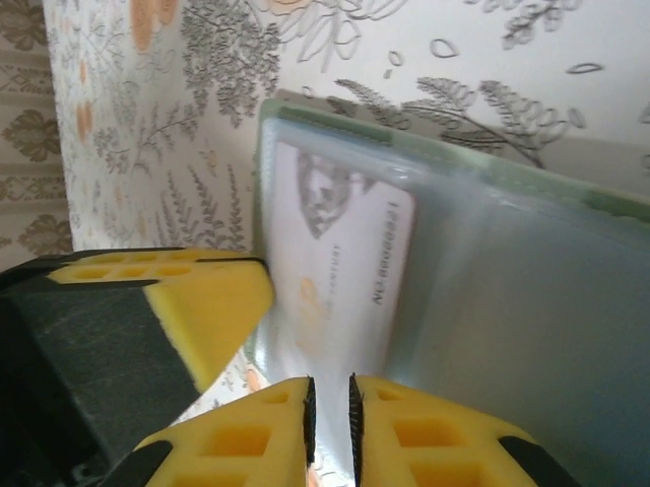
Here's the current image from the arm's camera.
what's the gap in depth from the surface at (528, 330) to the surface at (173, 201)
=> 14.9 centimeters.
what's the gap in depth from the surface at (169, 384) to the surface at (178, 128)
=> 9.1 centimeters.
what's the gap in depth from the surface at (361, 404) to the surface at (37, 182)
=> 45.9 centimeters.
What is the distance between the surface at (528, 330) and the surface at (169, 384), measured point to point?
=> 9.4 centimeters.
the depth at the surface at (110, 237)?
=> 35.4 centimeters.
